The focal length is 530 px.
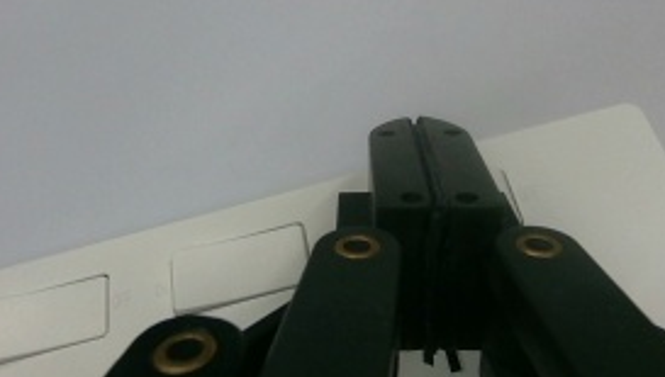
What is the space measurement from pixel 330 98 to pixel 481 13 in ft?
0.18

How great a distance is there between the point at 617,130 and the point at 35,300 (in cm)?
13.6

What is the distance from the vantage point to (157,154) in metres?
0.17

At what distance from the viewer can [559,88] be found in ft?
0.47

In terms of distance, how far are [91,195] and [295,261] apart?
81 mm

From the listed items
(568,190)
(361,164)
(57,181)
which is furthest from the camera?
(57,181)

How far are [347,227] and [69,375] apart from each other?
73 millimetres

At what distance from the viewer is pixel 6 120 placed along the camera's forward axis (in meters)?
0.18

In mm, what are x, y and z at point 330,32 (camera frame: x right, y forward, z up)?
(0, 172, 50)

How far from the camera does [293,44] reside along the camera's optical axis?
173mm

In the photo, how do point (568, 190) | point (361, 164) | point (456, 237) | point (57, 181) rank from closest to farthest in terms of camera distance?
point (456, 237)
point (568, 190)
point (361, 164)
point (57, 181)

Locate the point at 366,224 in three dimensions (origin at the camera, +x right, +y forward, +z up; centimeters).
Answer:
(0.6, 9.0, -0.6)

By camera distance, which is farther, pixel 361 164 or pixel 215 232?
pixel 361 164

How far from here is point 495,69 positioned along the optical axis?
0.15m

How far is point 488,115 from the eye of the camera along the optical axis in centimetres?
14.6

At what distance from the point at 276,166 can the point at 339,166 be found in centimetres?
1.9

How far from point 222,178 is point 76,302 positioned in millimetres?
51

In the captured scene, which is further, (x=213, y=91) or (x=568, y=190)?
(x=213, y=91)

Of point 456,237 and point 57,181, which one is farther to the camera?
point 57,181

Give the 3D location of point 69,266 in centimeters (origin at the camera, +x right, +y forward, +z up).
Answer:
(-6.0, 12.7, -1.8)

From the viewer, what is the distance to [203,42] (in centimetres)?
18.2

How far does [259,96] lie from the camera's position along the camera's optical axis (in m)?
0.17

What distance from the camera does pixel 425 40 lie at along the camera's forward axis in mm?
163
